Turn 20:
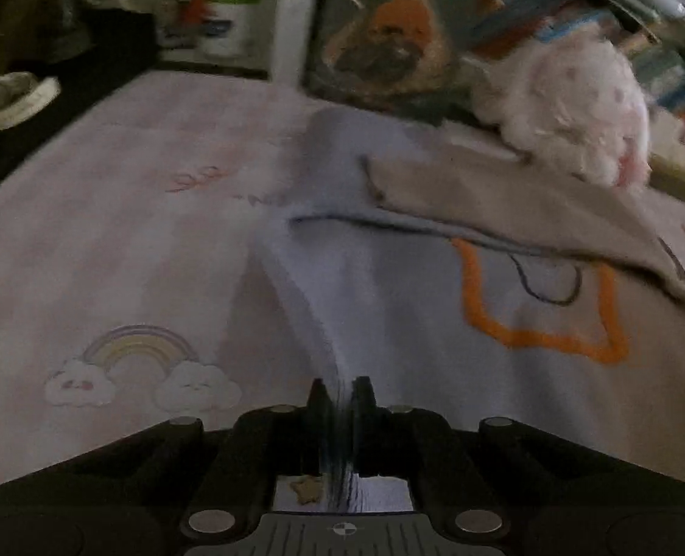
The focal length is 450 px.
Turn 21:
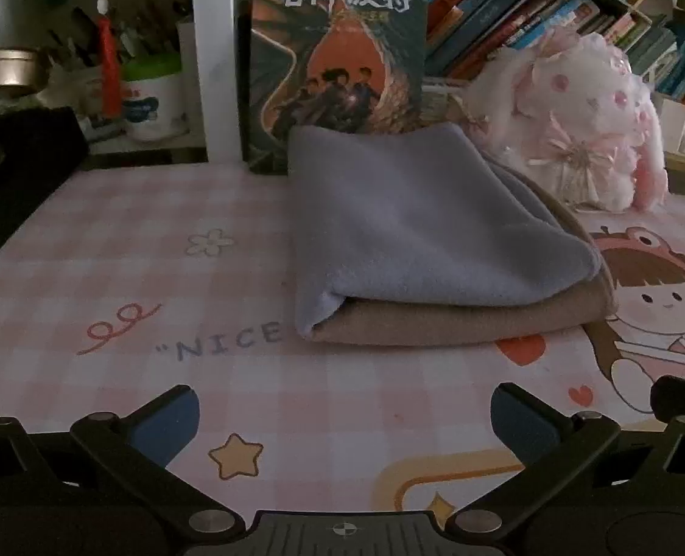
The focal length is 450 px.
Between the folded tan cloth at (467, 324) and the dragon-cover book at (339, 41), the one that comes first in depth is the folded tan cloth.
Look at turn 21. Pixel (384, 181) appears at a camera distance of 0.313 m.
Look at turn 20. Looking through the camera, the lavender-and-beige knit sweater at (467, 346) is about 0.251 m away.
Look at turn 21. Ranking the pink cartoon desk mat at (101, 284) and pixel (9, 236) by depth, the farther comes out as pixel (9, 236).
